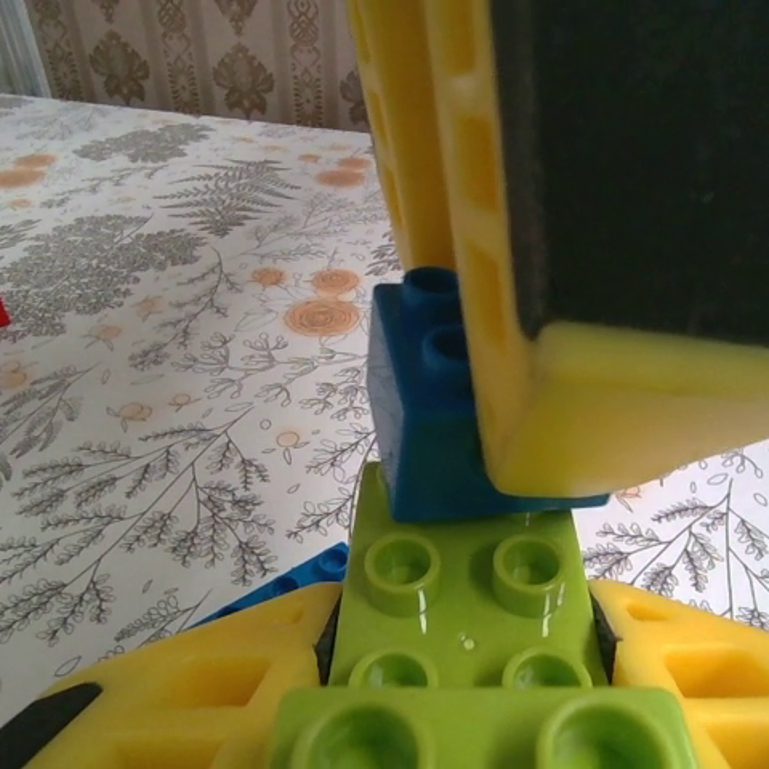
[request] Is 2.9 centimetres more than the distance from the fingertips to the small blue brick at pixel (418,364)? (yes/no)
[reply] No.
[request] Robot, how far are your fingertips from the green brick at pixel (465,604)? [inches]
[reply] 0.7
